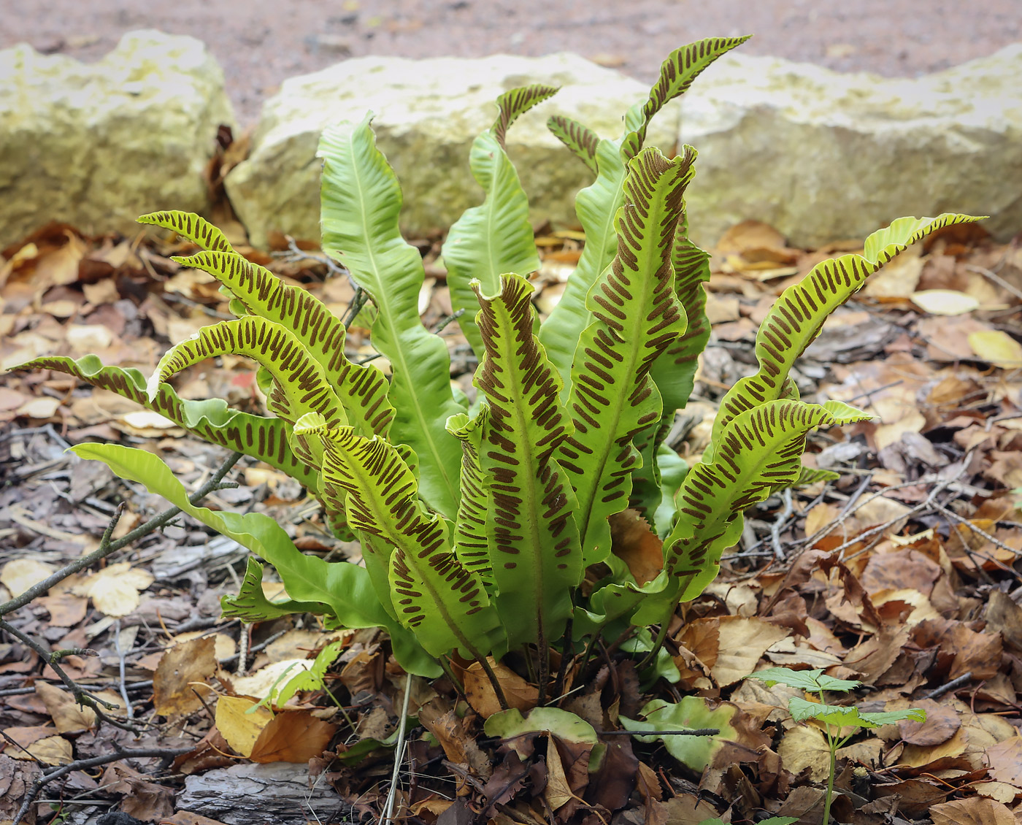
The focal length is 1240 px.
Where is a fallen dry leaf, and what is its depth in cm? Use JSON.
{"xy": [289, 737], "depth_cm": 77.2}
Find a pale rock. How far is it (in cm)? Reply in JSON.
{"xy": [431, 136], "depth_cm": 141.0}
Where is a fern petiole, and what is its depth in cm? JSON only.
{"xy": [659, 636], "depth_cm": 74.5}
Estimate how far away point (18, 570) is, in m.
0.98
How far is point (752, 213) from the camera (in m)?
1.42
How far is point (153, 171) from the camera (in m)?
1.45
